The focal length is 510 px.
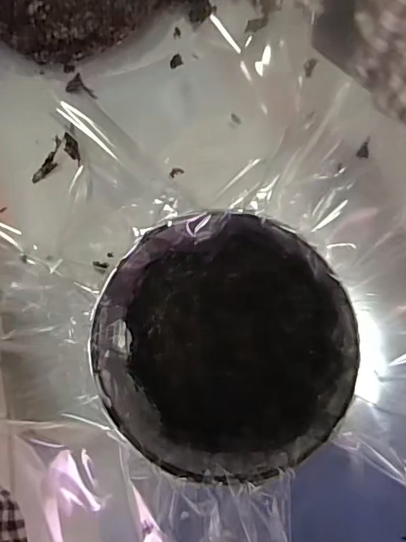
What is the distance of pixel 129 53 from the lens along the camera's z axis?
1.565 ft

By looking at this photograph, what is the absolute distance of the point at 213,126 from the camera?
0.51 m

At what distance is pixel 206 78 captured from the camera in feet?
1.62

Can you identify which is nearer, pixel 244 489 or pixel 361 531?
pixel 244 489

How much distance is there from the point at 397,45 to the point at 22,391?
0.42 m

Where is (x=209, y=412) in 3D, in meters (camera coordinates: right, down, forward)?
(0.005, 0.119, 0.430)

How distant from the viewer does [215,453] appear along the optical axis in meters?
0.41

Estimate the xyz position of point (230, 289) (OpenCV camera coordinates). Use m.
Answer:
(0.024, 0.016, 0.446)

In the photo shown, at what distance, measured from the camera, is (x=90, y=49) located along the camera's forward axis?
0.47 m

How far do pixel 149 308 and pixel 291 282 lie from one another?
0.12 meters

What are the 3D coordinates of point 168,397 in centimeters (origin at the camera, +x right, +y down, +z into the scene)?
(-2.9, 10.9, 44.2)

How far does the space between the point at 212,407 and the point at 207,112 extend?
11.05 inches

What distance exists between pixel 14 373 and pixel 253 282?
24.2 cm

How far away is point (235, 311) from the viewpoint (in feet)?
1.46

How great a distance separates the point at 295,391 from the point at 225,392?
5.9 cm

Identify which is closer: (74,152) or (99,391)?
(99,391)

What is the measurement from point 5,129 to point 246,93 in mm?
241

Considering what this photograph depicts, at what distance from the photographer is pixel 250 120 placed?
19.79 inches

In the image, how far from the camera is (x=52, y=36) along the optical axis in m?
0.46

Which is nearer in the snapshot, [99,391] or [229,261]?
[99,391]

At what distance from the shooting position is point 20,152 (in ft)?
1.66
